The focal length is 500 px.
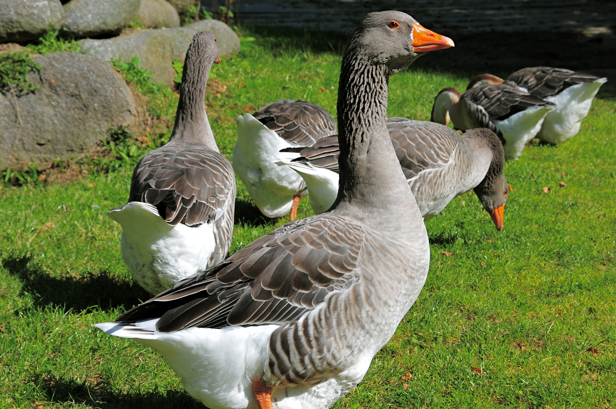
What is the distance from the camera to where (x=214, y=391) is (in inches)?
106

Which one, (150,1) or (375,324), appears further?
(150,1)

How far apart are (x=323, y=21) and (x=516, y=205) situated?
10187mm

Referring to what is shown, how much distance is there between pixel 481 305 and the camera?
4.51 m

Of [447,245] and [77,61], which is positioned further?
[77,61]

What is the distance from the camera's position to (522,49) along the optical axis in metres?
13.3

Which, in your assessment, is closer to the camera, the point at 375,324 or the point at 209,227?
the point at 375,324

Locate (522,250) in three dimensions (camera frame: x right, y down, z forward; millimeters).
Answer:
(2348, 504, 5445)

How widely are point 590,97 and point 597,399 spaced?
20.7ft

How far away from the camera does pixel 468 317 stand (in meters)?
4.44

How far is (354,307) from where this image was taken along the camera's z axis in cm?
266

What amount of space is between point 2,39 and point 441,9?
1388cm

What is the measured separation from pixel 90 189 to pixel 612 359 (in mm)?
6091

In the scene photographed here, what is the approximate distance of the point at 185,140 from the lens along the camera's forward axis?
5.12 meters

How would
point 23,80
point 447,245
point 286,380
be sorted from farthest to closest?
point 23,80, point 447,245, point 286,380

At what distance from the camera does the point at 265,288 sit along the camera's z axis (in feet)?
8.73

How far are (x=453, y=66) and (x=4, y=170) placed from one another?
9963mm

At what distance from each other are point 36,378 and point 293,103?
4.22 metres

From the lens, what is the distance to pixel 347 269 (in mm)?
2695

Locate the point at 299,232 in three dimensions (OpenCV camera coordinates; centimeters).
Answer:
(-5, 16, 283)

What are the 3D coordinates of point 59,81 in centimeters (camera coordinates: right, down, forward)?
(-360, -178, 722)

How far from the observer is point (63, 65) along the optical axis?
729 centimetres

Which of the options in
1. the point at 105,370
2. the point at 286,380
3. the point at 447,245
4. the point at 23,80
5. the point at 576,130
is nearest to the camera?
the point at 286,380
